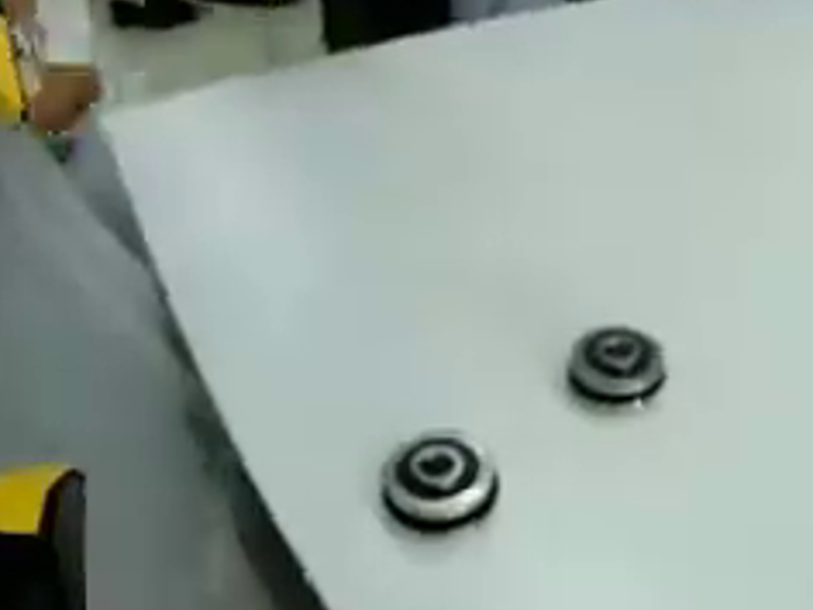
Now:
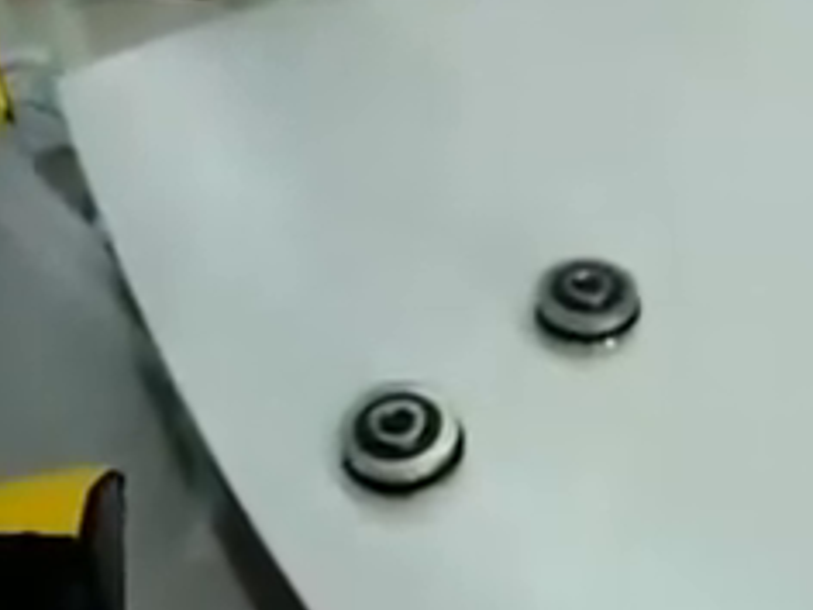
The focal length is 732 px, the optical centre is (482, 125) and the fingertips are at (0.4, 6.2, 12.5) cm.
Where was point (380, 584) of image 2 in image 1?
out of view
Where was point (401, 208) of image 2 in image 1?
[441, 267]
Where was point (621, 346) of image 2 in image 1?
[649, 407]
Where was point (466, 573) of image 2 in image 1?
out of view
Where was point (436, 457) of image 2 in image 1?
[472, 499]
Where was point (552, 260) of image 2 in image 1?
[585, 327]
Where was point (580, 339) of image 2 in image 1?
[609, 400]
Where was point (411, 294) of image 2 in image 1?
[448, 351]
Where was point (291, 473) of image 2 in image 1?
[333, 509]
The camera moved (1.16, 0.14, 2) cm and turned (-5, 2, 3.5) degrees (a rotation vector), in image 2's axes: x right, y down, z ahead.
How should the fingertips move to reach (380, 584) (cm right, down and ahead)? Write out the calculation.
Same point in image 1: out of view, so can't triangulate
Depth by eye ≈ 20.0 cm
Right of the camera ≈ -3.3 cm
Down from the camera ≈ 14.7 cm
From the fingertips = (right, down, depth) − fingertips = (-3.3, 14.7, 20.0) − (0.4, 6.2, 12.5) = (-3.7, 8.5, 7.5) cm
Between the fingers? no
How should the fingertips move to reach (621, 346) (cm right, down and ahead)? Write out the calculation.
Same point in image 1: (649, 407)
Lens distortion: too large to triangulate
Depth by eye ≈ 28.7 cm
Right of the camera ≈ 5.7 cm
Down from the camera ≈ 9.0 cm
From the fingertips = (right, down, depth) − fingertips = (5.7, 9.0, 28.7) − (0.4, 6.2, 12.5) = (5.3, 2.8, 16.2) cm
Between the fingers? no
